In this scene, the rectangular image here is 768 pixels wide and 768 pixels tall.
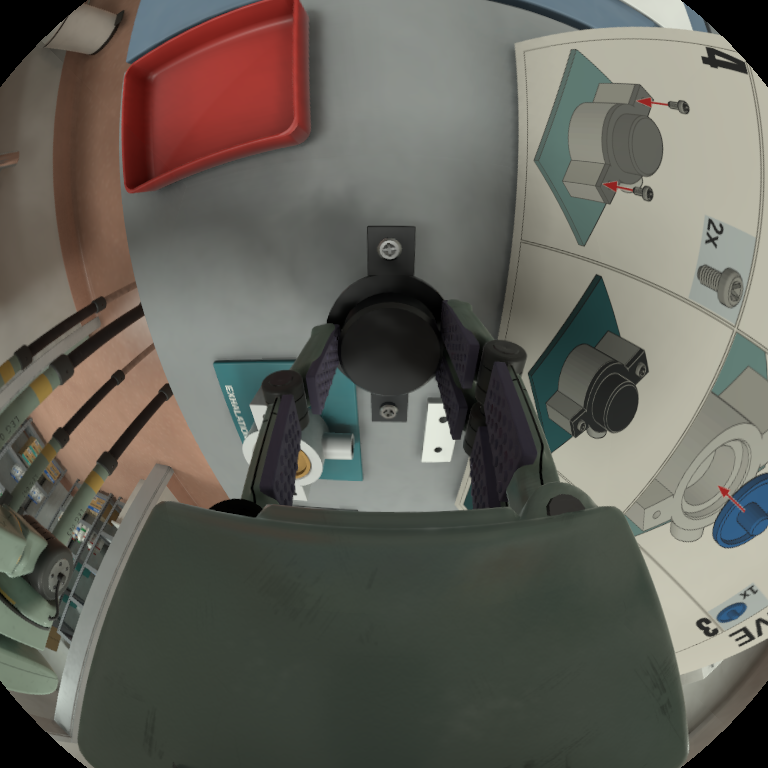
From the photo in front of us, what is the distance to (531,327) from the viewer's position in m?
0.17

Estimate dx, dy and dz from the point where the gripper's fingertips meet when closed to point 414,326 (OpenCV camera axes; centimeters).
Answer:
(1.1, -1.3, -0.4)

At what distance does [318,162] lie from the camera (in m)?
0.14

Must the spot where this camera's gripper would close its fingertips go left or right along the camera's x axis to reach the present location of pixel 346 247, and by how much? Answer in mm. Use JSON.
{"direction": "left", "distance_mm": 26}

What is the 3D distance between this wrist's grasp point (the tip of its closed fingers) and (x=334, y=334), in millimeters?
27

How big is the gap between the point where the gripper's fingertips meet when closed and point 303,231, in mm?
105

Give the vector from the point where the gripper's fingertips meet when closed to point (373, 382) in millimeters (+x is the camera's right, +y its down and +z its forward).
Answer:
(-8, 11, 13)

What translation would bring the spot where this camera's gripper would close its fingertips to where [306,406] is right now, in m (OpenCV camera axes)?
(-0.031, 0.020, -0.026)

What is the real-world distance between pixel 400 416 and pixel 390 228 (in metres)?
0.11

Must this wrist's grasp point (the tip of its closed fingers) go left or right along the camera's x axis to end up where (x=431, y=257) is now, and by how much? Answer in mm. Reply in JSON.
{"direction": "right", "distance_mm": 27}

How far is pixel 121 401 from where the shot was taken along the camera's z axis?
4.315 feet

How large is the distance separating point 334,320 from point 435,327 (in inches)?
2.02

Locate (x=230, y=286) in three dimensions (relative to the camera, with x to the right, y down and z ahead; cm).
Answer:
(-11.0, -7.0, 18.2)

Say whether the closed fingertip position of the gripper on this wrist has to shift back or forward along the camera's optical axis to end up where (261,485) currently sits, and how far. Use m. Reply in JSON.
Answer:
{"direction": "back", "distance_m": 0.068}

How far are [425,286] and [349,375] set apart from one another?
5.7 cm

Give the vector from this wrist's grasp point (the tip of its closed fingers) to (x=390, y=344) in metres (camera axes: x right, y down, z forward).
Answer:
(0.000, -0.006, 0.002)

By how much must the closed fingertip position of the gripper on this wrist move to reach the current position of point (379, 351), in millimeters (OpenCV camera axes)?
(-5, -3, 4)

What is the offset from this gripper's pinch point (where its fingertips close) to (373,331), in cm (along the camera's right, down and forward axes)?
(-0.7, -1.1, -0.2)

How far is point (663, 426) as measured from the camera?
9.8 centimetres

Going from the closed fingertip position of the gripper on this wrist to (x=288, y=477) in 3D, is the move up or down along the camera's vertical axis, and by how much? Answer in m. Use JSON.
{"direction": "down", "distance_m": 0.038}
